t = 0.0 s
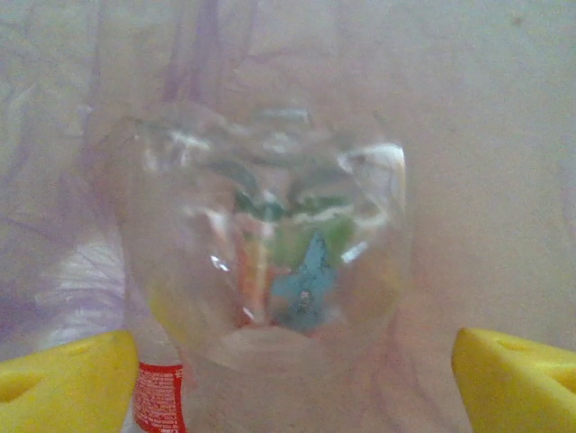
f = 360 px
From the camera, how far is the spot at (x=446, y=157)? approximately 39.3 cm
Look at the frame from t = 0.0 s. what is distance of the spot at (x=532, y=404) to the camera approximately 6.4 cm
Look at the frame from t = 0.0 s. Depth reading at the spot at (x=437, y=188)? approximately 37.8 cm
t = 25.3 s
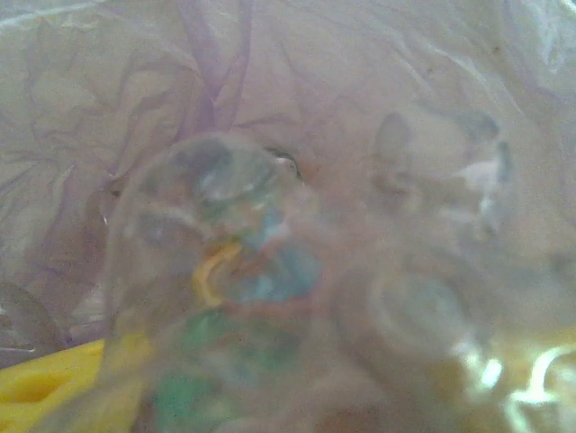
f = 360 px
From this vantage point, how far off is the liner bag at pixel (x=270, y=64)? approximately 15.0 cm
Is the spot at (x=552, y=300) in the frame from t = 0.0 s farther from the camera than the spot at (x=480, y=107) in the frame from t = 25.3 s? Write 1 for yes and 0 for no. 1
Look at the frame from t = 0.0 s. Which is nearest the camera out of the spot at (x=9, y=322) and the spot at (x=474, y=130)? the spot at (x=9, y=322)
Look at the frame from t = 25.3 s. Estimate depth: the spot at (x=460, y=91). approximately 13.4 cm
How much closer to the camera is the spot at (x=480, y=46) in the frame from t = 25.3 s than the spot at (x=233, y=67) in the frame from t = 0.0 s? 22.7 cm
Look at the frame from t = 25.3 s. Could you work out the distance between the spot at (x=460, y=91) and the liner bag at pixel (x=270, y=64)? approximately 7.7 cm
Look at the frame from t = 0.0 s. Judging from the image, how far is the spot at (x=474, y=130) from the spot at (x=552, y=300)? approximately 20.7 cm
